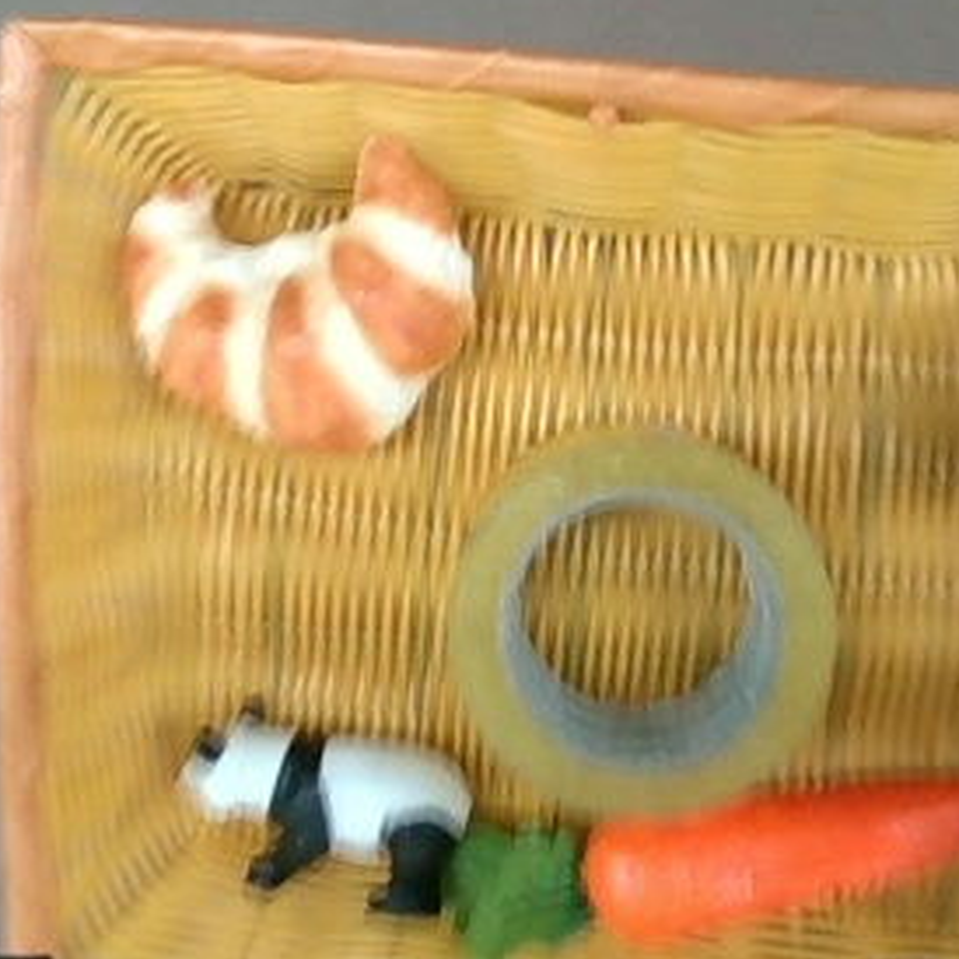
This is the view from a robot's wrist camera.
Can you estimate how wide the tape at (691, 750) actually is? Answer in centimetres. Close to 11.0 cm.
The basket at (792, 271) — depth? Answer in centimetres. It's 41.7 cm away.
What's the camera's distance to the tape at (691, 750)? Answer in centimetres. I'd estimate 40.3 cm.
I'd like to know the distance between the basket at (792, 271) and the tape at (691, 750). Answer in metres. The distance is about 0.149 m.
